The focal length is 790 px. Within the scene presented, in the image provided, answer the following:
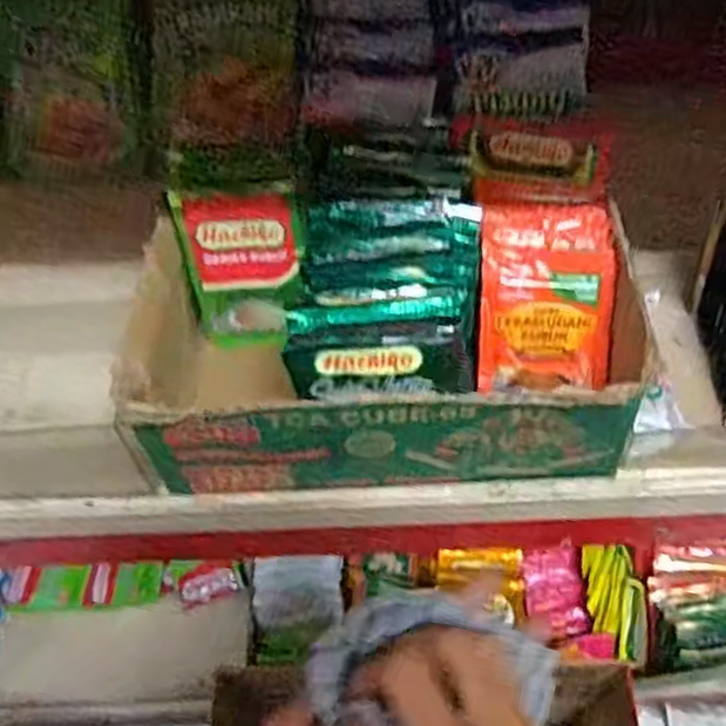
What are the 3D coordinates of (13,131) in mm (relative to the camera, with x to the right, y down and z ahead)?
(-232, -153, 589)

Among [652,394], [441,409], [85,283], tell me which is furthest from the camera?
[85,283]

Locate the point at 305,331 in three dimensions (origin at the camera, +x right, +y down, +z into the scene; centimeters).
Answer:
(-2.3, -1.2, 36.8)

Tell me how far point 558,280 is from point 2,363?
0.348 metres

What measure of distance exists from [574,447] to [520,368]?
0.187ft

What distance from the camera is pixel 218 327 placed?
0.495 m

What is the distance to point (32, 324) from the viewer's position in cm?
53.8

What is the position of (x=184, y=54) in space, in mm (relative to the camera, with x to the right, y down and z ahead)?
(-118, -210, 590)

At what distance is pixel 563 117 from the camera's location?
0.554m

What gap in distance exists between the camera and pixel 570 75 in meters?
0.553

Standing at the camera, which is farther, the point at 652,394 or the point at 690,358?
the point at 690,358

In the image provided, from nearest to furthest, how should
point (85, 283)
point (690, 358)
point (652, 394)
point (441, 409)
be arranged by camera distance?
1. point (441, 409)
2. point (652, 394)
3. point (690, 358)
4. point (85, 283)

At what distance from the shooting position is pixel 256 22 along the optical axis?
586mm

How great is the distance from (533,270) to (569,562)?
449 millimetres

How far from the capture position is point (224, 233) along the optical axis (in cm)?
45.5

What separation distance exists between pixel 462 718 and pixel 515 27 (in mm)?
455

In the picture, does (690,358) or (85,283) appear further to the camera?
(85,283)

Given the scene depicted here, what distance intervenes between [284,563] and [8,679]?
304 millimetres

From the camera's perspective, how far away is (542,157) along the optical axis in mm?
441

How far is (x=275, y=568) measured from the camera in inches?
29.97

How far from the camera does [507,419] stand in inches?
15.11

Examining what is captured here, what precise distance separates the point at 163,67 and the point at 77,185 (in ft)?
0.342

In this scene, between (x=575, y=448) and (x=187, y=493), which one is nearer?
(x=575, y=448)
